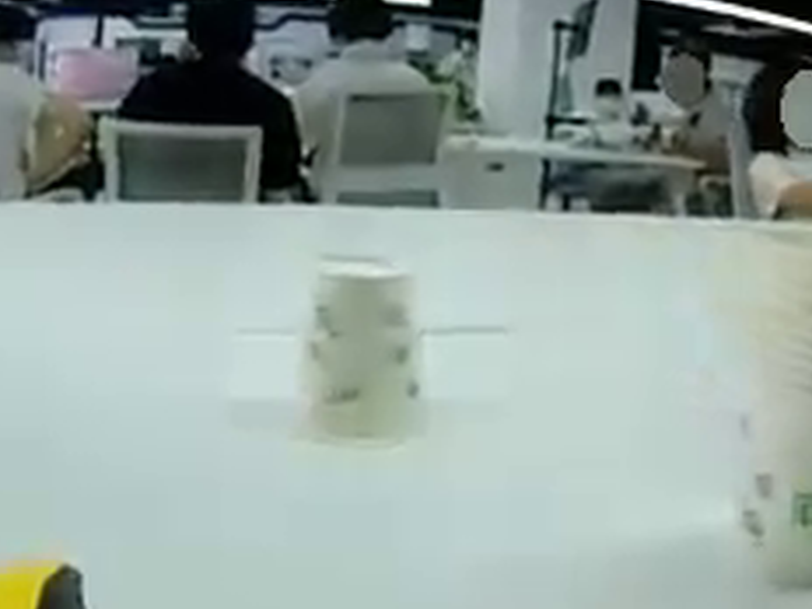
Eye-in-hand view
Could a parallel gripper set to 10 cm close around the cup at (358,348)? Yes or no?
yes
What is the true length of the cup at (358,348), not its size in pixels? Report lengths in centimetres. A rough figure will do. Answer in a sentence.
I make the cup at (358,348) about 9 cm.
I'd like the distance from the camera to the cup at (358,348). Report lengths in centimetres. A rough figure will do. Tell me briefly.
35 cm or so.
